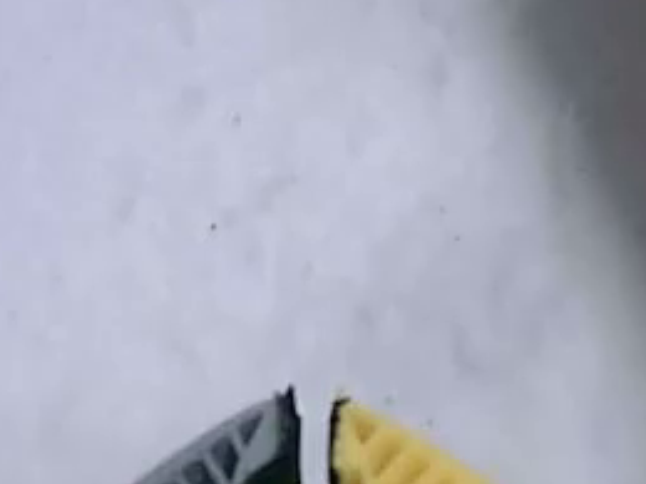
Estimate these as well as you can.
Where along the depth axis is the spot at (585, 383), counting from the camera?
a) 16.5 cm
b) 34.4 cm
a
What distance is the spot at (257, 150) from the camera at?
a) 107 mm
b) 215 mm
b
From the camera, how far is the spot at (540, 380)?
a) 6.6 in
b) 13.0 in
a
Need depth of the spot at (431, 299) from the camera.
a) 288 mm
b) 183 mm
b
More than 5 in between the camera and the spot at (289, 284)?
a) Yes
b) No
a
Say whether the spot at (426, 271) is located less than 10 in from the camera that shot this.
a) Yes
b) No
a
